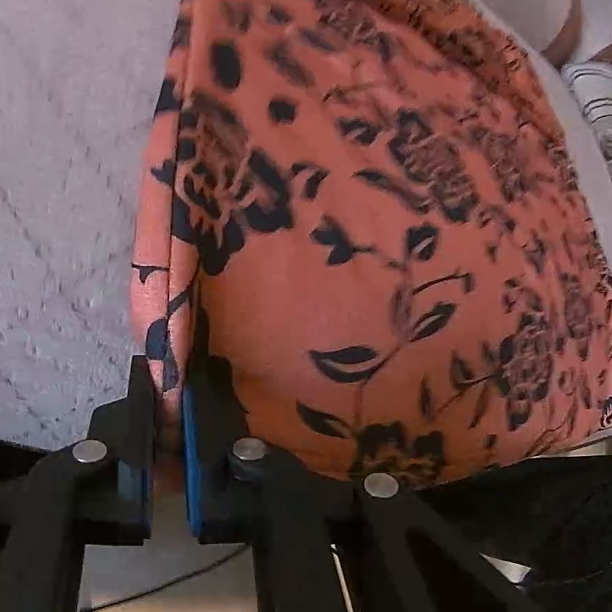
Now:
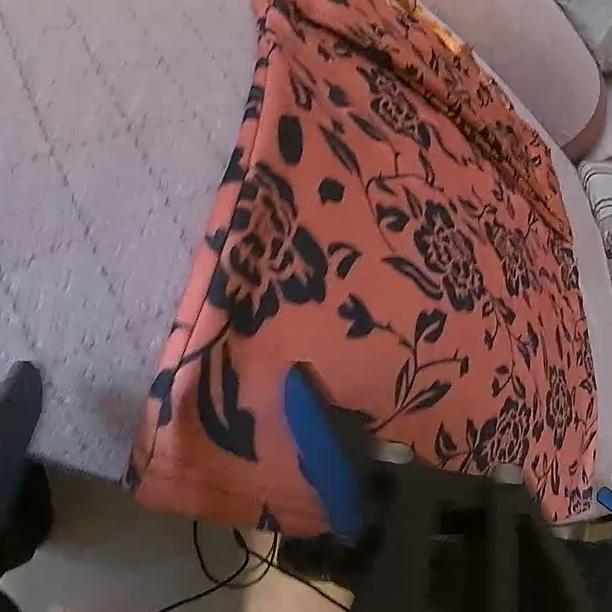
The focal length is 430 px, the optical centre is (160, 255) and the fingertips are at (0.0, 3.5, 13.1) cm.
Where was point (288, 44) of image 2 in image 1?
out of view
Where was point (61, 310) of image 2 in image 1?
out of view
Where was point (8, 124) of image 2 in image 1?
out of view
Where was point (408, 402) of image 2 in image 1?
[410, 329]
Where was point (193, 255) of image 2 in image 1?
[133, 197]
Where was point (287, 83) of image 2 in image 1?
[218, 10]
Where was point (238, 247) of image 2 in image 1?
[190, 177]
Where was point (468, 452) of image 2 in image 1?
[487, 378]
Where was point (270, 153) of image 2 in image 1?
[205, 80]
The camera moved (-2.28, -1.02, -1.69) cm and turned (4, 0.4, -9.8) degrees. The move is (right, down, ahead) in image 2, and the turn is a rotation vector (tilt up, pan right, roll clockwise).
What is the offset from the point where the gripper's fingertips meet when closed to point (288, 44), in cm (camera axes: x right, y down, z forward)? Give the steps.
Same point in image 1: out of view, so can't triangulate
Depth by eye ≈ 23.7 cm
Right of the camera ≈ 8.0 cm
Down from the camera ≈ -13.2 cm
Offset = (right, down, depth) - fingertips = (8.0, -13.2, 23.7) - (0.0, 3.5, 13.1) = (8.0, -16.7, 10.6) cm
Between the fingers? no
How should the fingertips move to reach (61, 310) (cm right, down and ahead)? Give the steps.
Same point in image 1: out of view, so can't triangulate
Depth by eye ≈ 14.2 cm
Right of the camera ≈ -3.4 cm
Down from the camera ≈ 1.9 cm
Offset = (right, down, depth) - fingertips = (-3.4, 1.9, 14.2) - (0.0, 3.5, 13.1) = (-3.4, -1.6, 1.1) cm
Between the fingers? no
